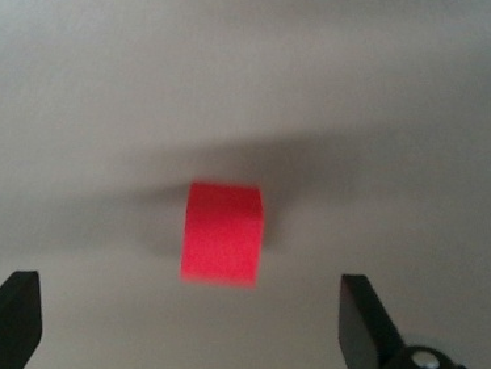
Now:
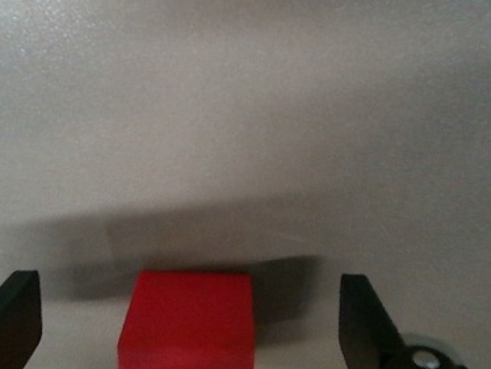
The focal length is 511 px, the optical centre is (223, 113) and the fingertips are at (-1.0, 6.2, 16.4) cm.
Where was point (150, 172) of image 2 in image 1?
[197, 122]
